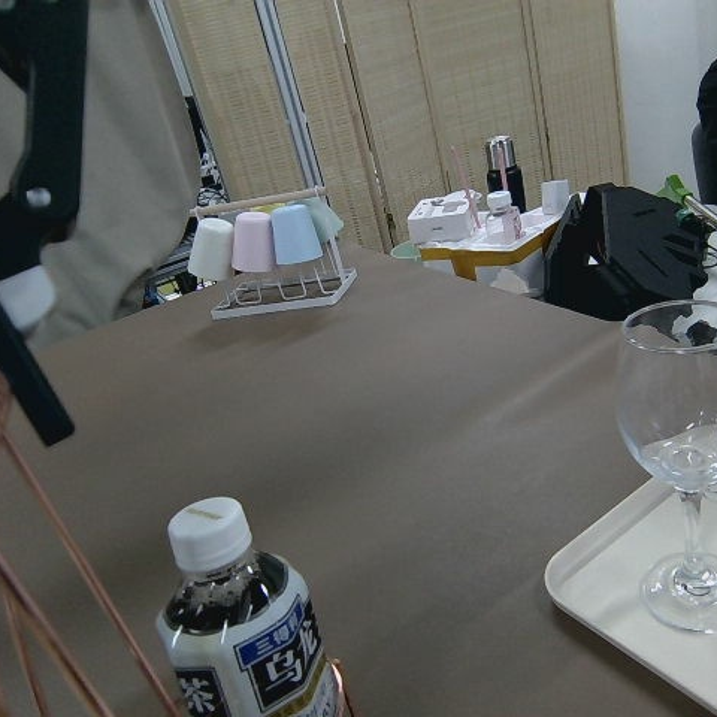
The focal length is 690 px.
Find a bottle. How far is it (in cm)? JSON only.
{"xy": [236, 626], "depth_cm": 27.2}
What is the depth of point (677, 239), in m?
0.990
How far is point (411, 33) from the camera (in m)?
2.042
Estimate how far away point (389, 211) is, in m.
1.965
